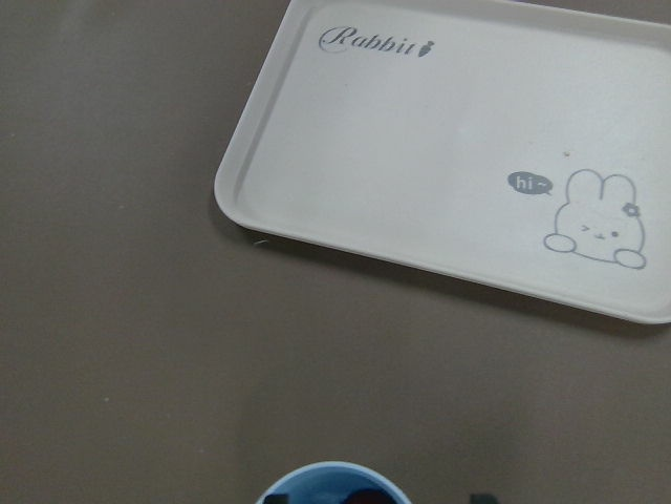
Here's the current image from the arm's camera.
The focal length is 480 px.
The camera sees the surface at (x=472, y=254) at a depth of 30.5 cm.
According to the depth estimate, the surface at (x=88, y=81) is 38.6 cm from the camera.
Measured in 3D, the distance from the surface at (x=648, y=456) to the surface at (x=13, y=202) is 43.6 cm.
